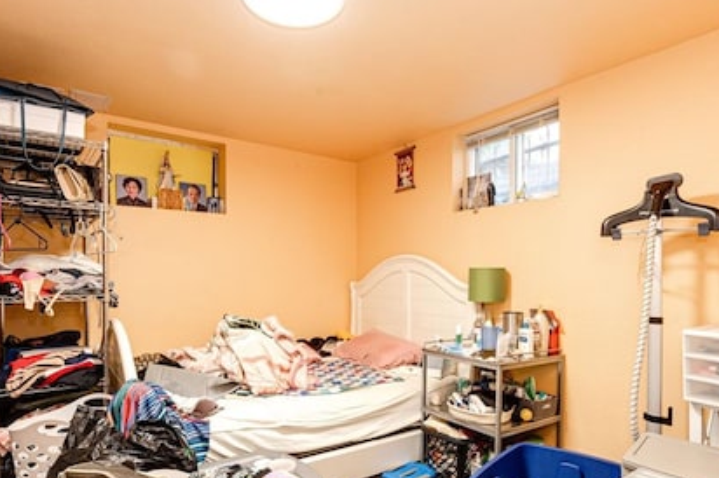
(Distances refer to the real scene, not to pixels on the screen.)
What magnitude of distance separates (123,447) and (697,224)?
105 inches

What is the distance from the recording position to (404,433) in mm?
2670

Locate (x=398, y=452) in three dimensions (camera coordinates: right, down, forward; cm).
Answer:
(23, 125, 260)

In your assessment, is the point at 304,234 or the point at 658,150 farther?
the point at 304,234

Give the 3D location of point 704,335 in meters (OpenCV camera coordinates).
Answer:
(1.34, 0.38, 1.75)

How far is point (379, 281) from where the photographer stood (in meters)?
3.99

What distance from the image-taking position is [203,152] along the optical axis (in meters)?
3.86

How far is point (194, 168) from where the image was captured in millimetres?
3791

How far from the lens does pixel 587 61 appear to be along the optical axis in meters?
2.49

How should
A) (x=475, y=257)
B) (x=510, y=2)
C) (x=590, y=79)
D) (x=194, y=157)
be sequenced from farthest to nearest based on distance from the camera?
1. (x=194, y=157)
2. (x=475, y=257)
3. (x=590, y=79)
4. (x=510, y=2)

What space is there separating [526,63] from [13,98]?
8.27ft

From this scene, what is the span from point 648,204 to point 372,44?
1.47 m

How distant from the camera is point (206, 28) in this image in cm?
221

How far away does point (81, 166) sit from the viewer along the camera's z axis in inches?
112

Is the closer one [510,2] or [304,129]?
[510,2]

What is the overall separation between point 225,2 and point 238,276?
2.24m

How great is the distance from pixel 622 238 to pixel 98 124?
337 cm

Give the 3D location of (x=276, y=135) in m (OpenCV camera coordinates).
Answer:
(-0.64, -0.78, 3.76)

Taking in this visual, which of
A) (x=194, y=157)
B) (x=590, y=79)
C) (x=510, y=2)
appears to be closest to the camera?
(x=510, y=2)

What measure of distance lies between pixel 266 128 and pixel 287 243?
99 centimetres

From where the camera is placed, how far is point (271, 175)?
405 cm

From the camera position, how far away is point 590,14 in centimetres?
207

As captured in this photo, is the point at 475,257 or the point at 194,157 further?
the point at 194,157
